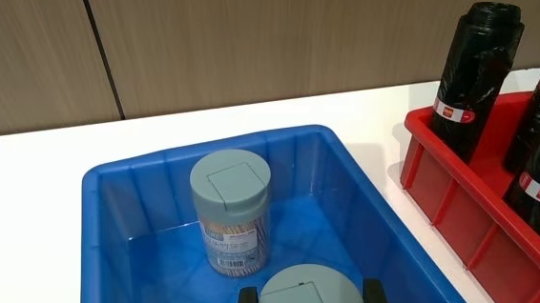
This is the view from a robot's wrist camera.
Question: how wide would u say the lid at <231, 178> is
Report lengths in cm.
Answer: 4.4

